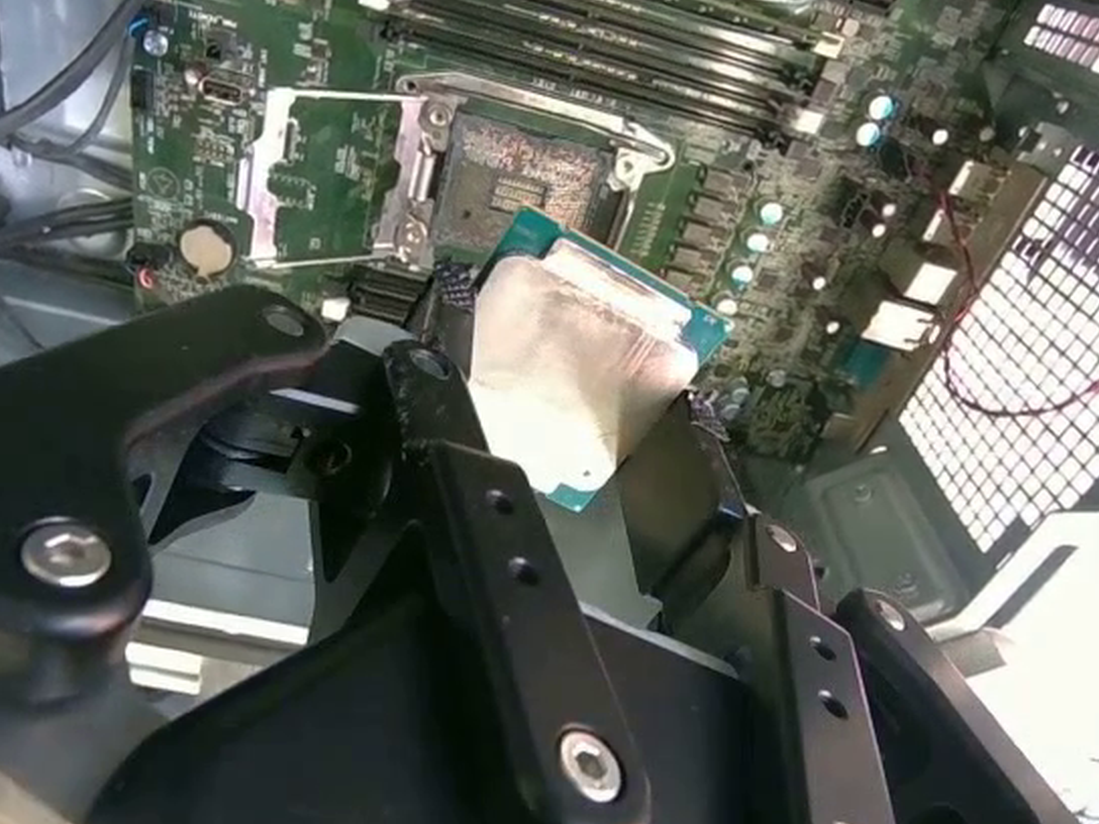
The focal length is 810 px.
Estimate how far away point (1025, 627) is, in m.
0.238
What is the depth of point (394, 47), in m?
0.272
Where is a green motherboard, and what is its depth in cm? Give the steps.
Pixel: (744, 114)
Endpoints: (138, 198), (934, 198)
Apparent size = 934 - 138 = 796 px
Physical size ~ 29.9 cm
Depth = focal length * physical size / apparent size = 810 * 29.9 / 796 = 30.4 cm
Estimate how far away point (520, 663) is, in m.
0.067
